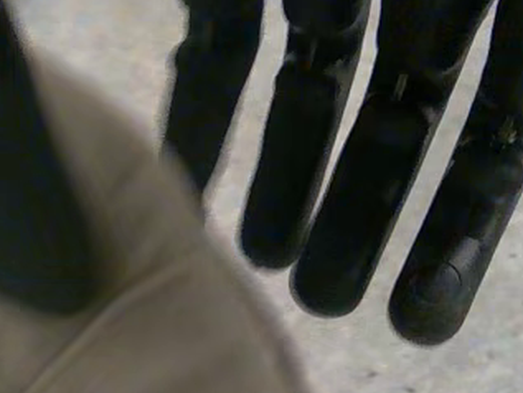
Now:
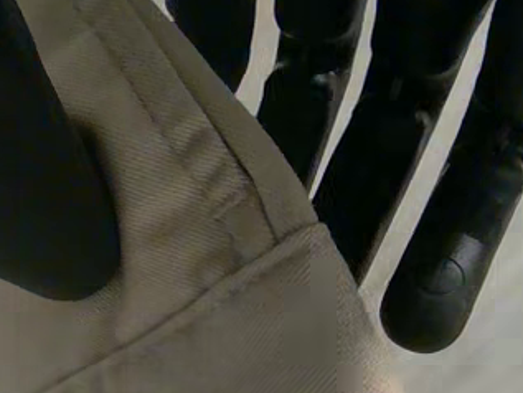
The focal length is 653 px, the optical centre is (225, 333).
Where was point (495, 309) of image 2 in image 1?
out of view
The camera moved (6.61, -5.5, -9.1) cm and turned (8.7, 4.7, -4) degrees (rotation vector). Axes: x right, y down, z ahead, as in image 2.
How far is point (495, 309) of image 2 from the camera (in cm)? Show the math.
Match in image 1: out of view, so can't triangulate
Estimated depth ≈ 66.0 cm
